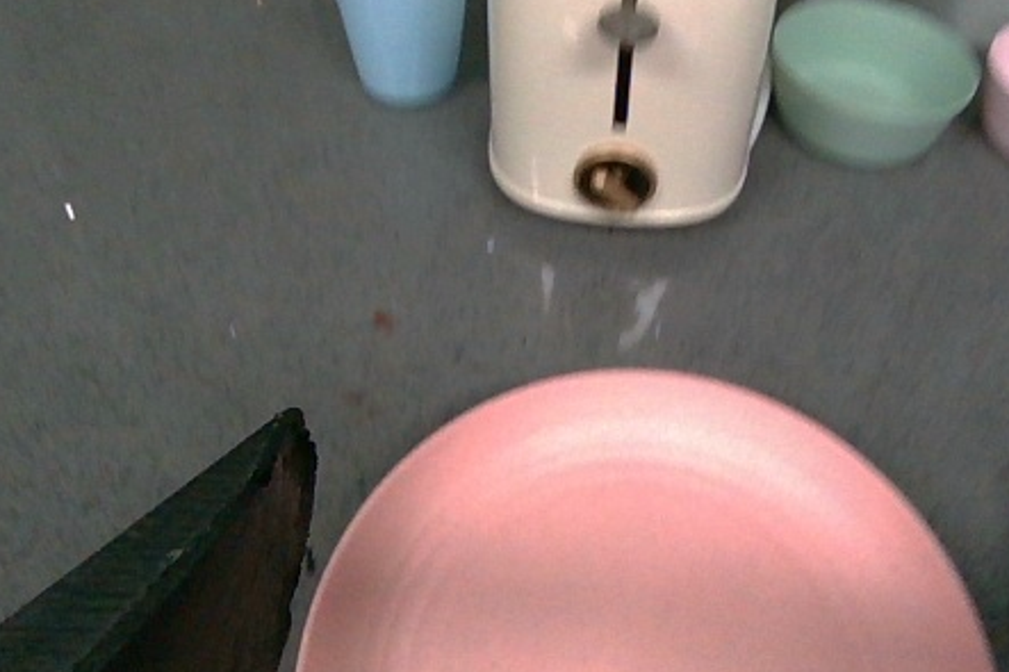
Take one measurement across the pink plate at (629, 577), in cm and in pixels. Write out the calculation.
Real size ~ 22.6 cm
Opposite edges: (322, 579), (960, 579)
Size in the image = 960 - 322 = 638 px
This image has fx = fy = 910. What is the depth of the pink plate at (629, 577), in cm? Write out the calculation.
Depth = focal length * real size / size in the image = 910 * 22.6 / 638 = 32.2 cm
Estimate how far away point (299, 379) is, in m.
0.40
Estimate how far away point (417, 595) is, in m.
0.34
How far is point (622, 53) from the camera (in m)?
0.39
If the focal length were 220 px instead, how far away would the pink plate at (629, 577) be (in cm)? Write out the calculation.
Depth = focal length * real size / size in the image = 220 * 22.6 / 638 = 7.8 cm
